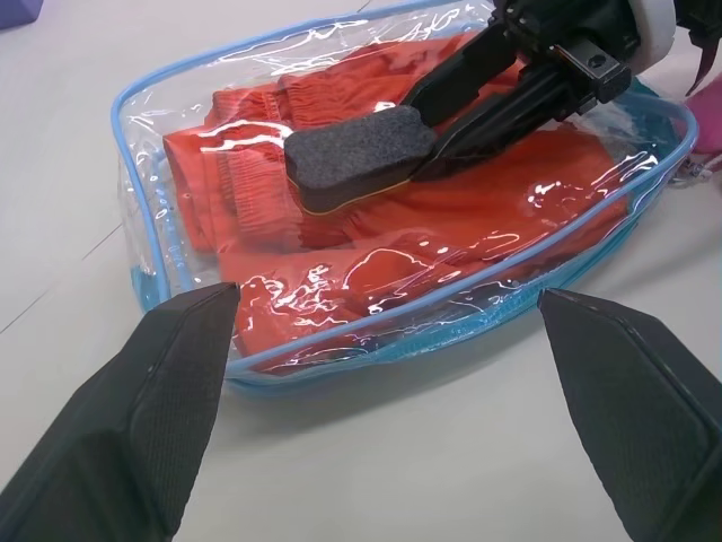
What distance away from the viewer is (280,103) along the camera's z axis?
22.9 centimetres

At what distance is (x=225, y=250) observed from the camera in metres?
0.195

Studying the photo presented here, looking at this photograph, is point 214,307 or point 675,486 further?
point 214,307

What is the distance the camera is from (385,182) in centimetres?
19.1

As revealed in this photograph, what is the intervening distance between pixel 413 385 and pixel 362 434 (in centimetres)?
3.0

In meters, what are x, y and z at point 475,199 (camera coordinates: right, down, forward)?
(0.050, -0.032, 0.194)

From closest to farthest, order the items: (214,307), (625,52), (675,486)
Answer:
(675,486) < (214,307) < (625,52)

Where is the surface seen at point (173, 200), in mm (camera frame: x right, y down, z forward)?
(-93, -36, 219)

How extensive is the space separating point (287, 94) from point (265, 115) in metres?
0.016

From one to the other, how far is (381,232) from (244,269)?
0.060m

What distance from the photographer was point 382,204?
19.6 centimetres

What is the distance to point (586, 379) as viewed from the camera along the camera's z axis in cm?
8.2

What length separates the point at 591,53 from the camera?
0.165 m

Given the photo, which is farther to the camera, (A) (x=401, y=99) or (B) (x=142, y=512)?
(A) (x=401, y=99)

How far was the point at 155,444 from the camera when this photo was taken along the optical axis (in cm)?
6.4

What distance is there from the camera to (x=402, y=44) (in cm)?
24.0
